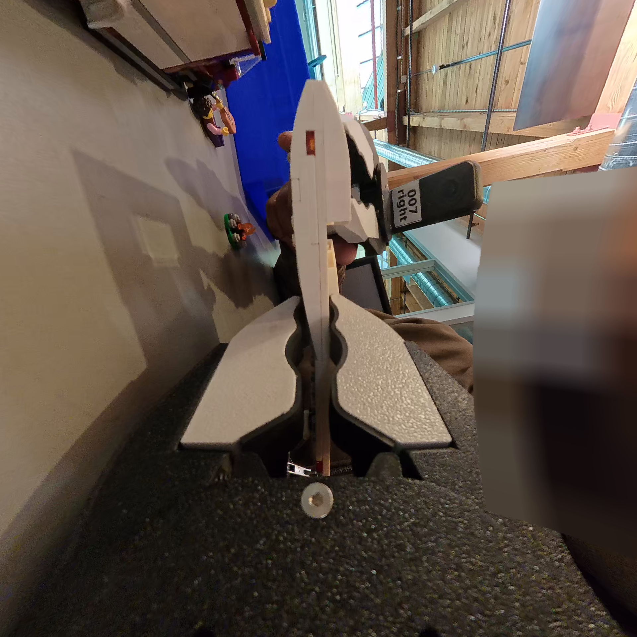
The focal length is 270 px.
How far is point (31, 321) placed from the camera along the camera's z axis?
64mm

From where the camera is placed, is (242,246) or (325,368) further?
(242,246)

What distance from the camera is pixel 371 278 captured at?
90.4cm

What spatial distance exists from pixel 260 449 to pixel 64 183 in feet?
0.320

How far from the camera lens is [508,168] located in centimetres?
171.1

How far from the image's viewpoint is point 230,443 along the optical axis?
0.207ft

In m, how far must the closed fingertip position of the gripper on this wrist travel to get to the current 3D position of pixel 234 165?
0.245

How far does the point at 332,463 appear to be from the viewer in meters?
0.278

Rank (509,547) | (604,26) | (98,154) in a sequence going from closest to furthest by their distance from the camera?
(509,547)
(98,154)
(604,26)

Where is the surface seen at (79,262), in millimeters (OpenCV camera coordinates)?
(-72, -17, 81)

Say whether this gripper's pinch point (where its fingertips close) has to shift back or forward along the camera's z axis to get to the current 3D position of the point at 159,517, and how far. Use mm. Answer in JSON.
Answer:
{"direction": "back", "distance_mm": 96}

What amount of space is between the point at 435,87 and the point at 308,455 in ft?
19.950

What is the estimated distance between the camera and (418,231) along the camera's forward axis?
412.8cm

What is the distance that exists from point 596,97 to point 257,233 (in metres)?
2.613

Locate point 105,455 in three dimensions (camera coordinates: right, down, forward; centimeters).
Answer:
(-6.1, 3.9, 7.7)

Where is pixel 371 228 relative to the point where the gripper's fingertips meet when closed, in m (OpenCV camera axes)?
(0.043, -0.062, 0.071)

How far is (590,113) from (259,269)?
264.8 cm

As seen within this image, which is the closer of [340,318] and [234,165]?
[340,318]

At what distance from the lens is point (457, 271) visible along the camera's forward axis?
123.42 inches

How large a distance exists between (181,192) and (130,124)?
0.039 meters

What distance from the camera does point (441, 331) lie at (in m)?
0.401

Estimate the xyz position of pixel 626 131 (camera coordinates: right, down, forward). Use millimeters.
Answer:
(1595, -967, 1382)

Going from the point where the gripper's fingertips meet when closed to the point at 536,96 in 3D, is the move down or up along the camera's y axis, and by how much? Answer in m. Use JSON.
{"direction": "up", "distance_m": 1.385}

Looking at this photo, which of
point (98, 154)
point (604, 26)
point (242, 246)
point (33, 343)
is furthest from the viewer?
point (604, 26)

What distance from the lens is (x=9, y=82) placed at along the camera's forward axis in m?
0.071

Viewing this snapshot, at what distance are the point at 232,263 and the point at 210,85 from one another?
12.0cm
